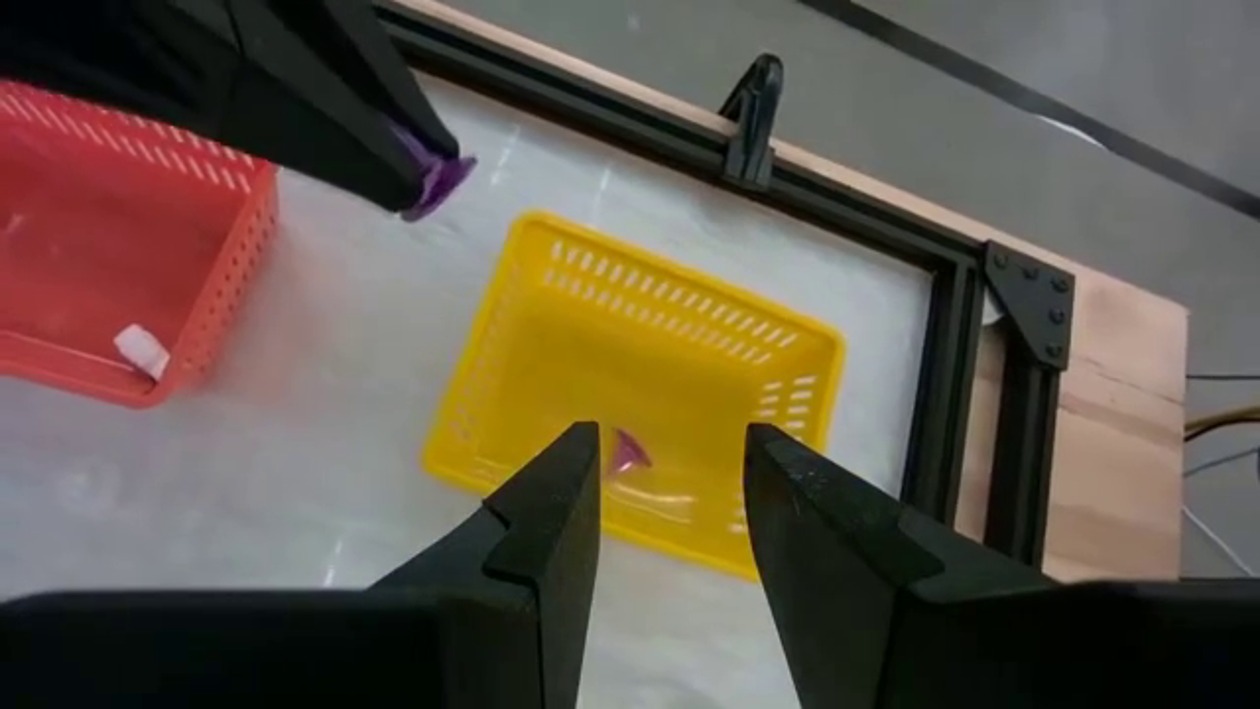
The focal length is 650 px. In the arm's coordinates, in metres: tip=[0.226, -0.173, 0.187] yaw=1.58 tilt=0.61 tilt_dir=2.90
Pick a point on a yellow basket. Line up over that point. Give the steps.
Yellow basket: pixel (630, 396)
Where the gripper would land: (578, 487)
Gap right in the image ≈ 0.024 m
Gap up in the image ≈ 0.044 m
Image right, in the arm's axes = (cos(yaw), sin(yaw)) = (cos(1.58), sin(1.58)) = (-0.009, 1.000)
Image up, in the arm's axes = (-sin(yaw), cos(yaw)) = (-1.000, -0.009)
Move = gap right × image right + gap up × image up = 0.024 × (-0.009, 1.000) + 0.044 × (-1.000, -0.009) = (-0.044, 0.024) m
Target = tip + move = (0.226, -0.173) + (-0.044, 0.024) = (0.182, -0.149) m
Length of the move = √((-0.044)² + 0.024²) = 0.050 m
Lined up already (within 0.02 m)? 0.050 ≥ 0.02, so no
